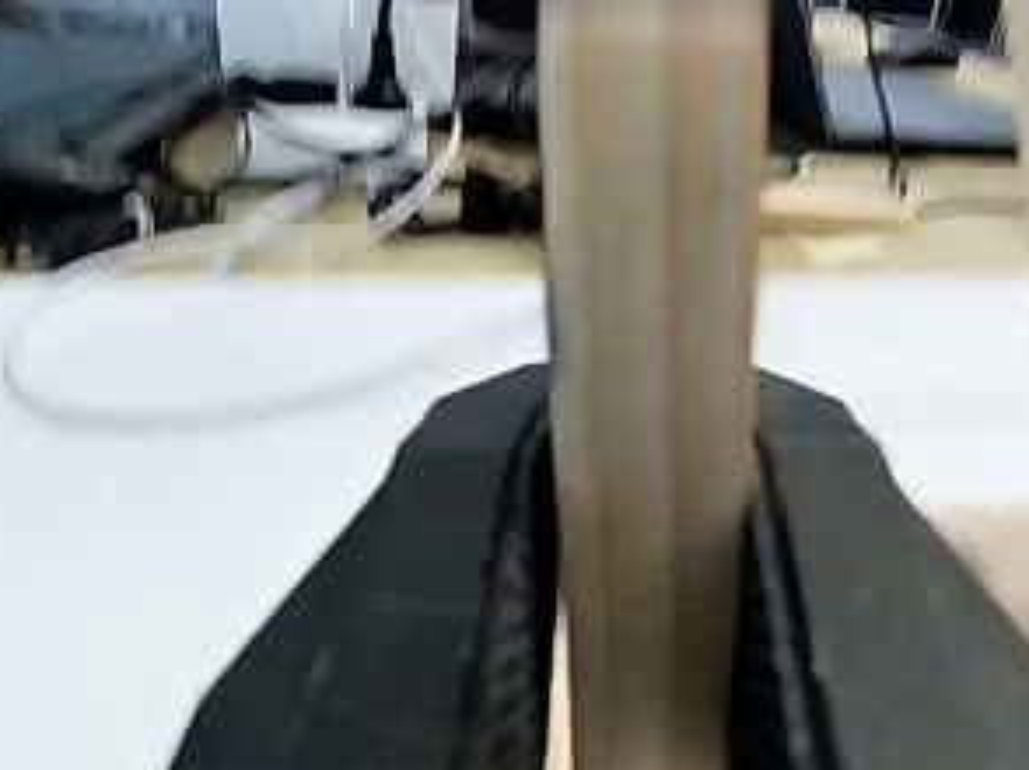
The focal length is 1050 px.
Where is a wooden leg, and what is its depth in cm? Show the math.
Location: (659, 194)
Edges: (561, 561), (736, 561)
Size in the image = 736 − 561 = 175 px
True size ≈ 1.2 cm
Distance from the camera = focal length × true size ÷ size in the image = 1050 × 1.2 ÷ 175 = 7.2 cm
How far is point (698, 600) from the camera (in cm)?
7.4
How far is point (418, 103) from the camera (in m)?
0.585
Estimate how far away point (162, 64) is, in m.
0.632
